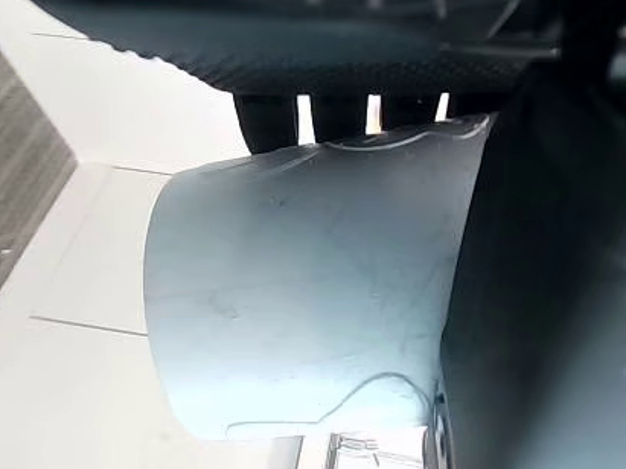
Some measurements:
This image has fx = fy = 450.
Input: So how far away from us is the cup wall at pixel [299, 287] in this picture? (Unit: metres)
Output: Approx. 0.079 metres
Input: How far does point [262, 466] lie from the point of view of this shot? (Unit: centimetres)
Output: Approx. 86.5 centimetres
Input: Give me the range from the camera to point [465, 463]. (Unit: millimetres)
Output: Approx. 67 millimetres
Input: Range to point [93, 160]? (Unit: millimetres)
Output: Approx. 1255 millimetres
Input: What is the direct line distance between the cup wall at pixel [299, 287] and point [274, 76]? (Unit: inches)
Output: Approx. 1.4 inches
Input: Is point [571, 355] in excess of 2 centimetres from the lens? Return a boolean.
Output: True
